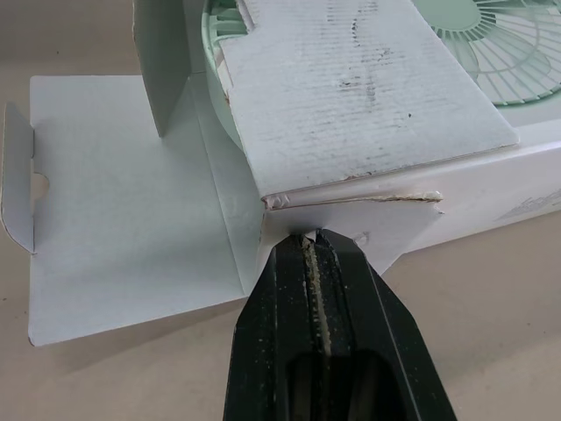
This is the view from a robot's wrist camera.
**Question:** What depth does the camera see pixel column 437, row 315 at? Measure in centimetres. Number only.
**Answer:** 16.0

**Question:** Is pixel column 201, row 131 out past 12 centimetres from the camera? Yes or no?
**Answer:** yes

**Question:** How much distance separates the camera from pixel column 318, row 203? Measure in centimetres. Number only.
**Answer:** 8.8

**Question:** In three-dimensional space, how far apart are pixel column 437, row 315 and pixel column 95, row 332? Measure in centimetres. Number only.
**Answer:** 15.0

